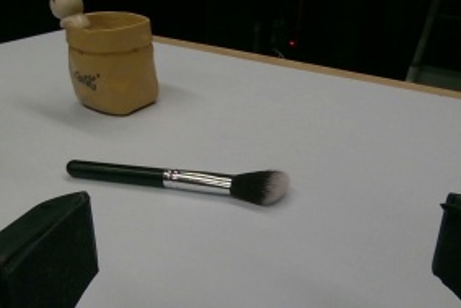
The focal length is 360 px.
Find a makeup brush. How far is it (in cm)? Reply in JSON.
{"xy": [258, 186], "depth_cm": 21.6}
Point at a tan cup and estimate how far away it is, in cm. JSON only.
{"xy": [111, 48], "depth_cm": 29.6}
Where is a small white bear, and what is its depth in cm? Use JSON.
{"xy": [69, 17], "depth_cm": 30.2}
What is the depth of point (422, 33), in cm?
141.8
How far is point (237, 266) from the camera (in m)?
0.18
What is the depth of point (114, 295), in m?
0.17
